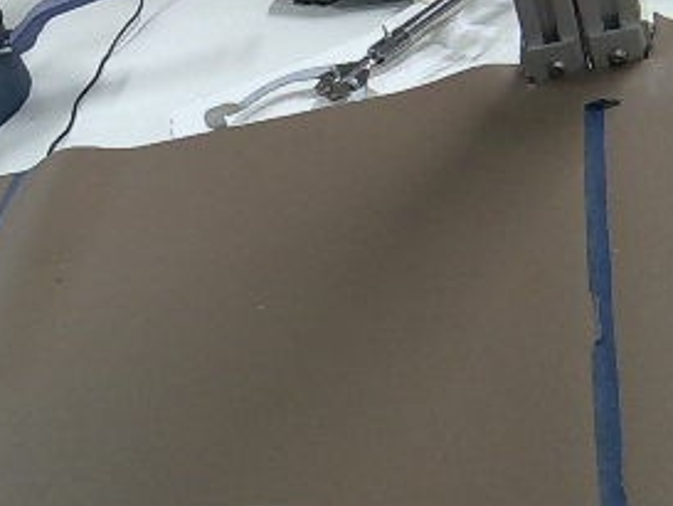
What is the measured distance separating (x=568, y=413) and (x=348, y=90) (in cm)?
48.7

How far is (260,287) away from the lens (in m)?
0.619

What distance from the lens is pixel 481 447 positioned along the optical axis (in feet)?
1.600

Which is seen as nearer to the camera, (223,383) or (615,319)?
(615,319)

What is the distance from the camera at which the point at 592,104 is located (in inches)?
25.52

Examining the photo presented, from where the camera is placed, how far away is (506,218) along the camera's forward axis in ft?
1.962

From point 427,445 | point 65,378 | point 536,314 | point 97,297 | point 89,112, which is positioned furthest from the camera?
point 89,112

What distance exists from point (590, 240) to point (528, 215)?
0.039 meters

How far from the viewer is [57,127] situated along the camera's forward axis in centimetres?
107.9

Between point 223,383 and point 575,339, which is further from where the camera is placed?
point 223,383

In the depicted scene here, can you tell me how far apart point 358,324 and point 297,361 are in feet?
0.117

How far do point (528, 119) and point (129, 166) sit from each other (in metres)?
0.268

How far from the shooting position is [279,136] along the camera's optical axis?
73.2 cm

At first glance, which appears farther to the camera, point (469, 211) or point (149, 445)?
point (469, 211)

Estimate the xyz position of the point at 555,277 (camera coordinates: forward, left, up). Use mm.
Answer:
(553, -101, -11)

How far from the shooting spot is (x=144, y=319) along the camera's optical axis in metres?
0.628

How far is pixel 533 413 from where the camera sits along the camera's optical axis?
49.3 centimetres

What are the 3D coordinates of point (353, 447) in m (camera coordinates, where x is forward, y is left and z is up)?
(0.508, -0.007, -0.086)

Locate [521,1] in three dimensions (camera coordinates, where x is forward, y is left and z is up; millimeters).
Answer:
(643, -100, 138)

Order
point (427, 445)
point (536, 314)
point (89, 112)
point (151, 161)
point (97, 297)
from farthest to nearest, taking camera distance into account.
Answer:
point (89, 112) > point (151, 161) > point (97, 297) > point (536, 314) > point (427, 445)

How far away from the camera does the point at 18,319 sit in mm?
666

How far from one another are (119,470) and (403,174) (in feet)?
0.773

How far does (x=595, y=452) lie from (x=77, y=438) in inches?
9.96
